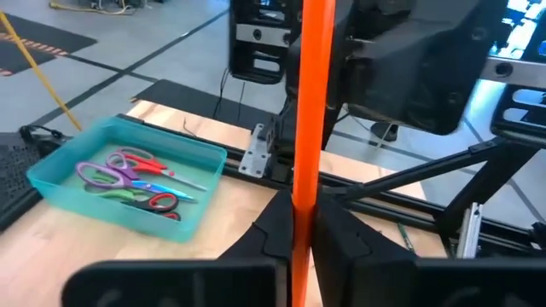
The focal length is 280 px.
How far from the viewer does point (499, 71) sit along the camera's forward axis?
122 mm

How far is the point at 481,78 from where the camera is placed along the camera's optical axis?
12.5 cm

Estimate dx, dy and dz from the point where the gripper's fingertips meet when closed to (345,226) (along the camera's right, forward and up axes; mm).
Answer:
(9, -36, 0)

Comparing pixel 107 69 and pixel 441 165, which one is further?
pixel 107 69

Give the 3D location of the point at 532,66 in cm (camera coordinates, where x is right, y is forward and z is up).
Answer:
(11.0, 11.7, 3.8)

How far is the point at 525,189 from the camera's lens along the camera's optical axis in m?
2.62

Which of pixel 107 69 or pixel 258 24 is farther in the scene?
pixel 107 69

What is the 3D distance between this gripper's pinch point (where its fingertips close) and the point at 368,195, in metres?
0.48

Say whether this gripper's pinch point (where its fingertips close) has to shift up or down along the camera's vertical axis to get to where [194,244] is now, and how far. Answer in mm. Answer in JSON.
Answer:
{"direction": "down", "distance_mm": 122}

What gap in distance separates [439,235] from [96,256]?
635mm

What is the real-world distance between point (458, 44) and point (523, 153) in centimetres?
46.9

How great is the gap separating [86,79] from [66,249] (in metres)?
2.52

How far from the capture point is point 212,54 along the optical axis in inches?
133.32

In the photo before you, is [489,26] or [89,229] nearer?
[489,26]

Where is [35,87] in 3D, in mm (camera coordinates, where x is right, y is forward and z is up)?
(-1851, 2108, 531)

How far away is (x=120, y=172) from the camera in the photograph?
19.24 inches

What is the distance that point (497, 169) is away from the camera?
1.541ft

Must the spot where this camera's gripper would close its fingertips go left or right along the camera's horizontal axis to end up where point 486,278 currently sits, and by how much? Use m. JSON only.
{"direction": "right", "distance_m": 0.017}

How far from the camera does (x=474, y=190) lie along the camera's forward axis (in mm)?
508

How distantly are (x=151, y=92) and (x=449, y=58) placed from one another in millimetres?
2645

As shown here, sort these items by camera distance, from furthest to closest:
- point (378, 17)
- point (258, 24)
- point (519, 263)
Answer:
point (258, 24) > point (378, 17) > point (519, 263)

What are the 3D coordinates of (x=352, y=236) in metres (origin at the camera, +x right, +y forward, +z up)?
(0.019, 0.068, -0.020)

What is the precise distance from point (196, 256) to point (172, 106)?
213.2 cm

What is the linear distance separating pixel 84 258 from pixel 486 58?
1.597 feet

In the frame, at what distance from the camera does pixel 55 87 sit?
218.5 centimetres

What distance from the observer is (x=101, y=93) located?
7.438ft

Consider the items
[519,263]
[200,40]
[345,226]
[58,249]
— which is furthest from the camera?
[200,40]
